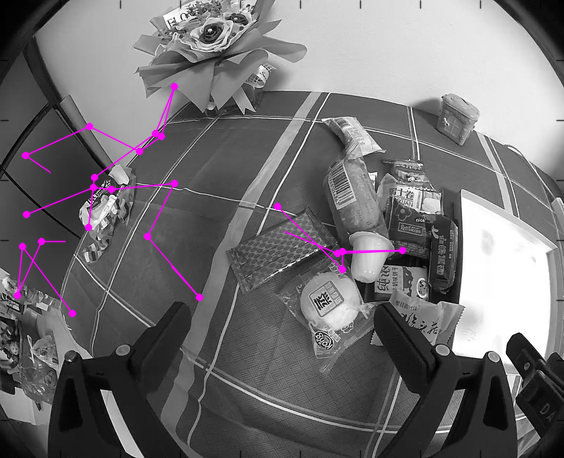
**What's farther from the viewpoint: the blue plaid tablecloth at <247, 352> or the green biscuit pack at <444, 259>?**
The blue plaid tablecloth is the farther one.

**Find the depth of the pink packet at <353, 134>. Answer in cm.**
It's about 29.2 cm away.

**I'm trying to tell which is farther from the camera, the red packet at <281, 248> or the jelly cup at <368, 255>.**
The red packet is farther.

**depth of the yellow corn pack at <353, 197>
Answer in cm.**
20.3 cm or so.

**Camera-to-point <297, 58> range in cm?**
The camera is 30.1 cm from point <297, 58>.

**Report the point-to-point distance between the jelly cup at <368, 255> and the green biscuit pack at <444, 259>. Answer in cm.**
About 8.4 cm, straight-line.

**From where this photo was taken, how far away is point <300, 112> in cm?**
39.7 cm.

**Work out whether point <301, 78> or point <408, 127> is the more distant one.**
Probably point <301, 78>.

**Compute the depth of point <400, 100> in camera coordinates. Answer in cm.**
I'd say 37.4 cm.

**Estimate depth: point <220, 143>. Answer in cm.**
Maybe 38.6 cm.

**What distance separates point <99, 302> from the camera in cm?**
Its depth is about 26.5 cm.

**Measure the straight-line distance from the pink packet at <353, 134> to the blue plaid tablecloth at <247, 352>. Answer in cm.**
It comes to 33.1 cm.

